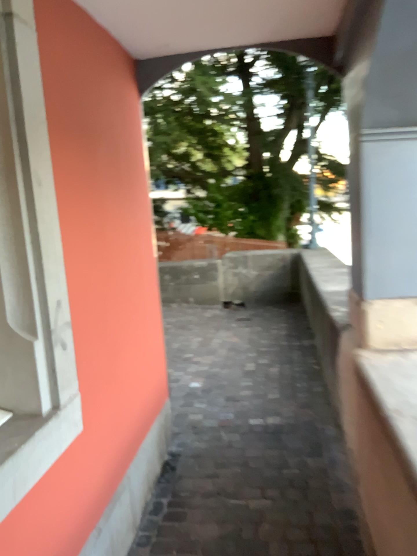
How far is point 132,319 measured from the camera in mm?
2129

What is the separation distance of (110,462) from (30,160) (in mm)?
1221

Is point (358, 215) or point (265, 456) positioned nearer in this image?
point (358, 215)

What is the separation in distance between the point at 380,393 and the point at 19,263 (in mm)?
1252

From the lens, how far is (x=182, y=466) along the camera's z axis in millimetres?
2523

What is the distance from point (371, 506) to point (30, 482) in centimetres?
122

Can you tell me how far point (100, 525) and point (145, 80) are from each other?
213cm

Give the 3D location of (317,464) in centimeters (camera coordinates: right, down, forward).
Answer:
(57, 101, 245)

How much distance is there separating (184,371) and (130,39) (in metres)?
2.74

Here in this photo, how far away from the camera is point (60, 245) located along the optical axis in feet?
5.07

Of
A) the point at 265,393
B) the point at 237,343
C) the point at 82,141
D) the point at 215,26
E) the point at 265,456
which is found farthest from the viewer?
the point at 237,343

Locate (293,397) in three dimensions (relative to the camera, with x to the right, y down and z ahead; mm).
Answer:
(613, 898, 3346)

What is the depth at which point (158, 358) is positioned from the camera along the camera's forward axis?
8.78ft

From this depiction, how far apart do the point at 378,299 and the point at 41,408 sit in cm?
151

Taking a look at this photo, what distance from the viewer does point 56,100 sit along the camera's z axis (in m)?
1.60

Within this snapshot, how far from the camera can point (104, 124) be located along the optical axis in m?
2.04

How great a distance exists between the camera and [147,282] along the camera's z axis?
2.23m

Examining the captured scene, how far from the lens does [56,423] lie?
144 centimetres

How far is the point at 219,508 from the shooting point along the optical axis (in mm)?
2168

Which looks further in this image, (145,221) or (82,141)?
(145,221)

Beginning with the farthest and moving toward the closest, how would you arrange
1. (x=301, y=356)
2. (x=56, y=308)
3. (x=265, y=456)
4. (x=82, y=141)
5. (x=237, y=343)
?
(x=237, y=343)
(x=301, y=356)
(x=265, y=456)
(x=82, y=141)
(x=56, y=308)

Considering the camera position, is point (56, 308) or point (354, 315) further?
point (354, 315)

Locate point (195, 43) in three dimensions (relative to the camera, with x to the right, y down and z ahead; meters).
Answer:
(-0.06, -1.12, 2.30)
